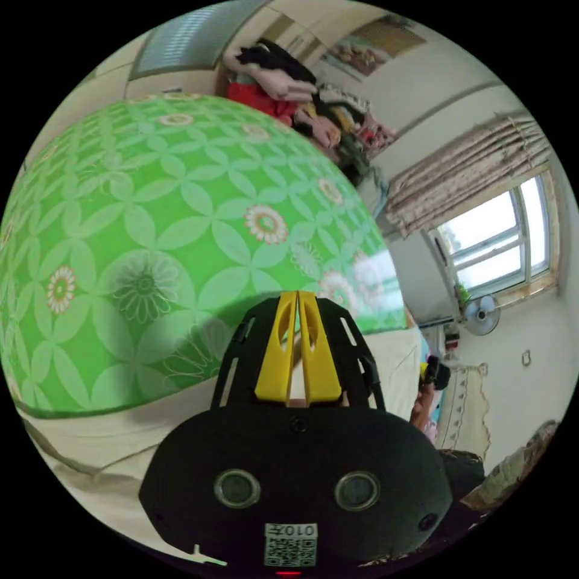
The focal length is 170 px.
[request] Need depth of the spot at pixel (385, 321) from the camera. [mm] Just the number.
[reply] 380
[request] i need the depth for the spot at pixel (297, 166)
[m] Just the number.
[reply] 0.351
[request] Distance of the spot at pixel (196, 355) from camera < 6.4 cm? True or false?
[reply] False
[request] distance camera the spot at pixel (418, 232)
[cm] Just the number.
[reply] 162.4
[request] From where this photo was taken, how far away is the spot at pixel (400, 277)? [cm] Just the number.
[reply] 213.2
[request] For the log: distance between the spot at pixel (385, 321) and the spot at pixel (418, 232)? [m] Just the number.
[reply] 1.989
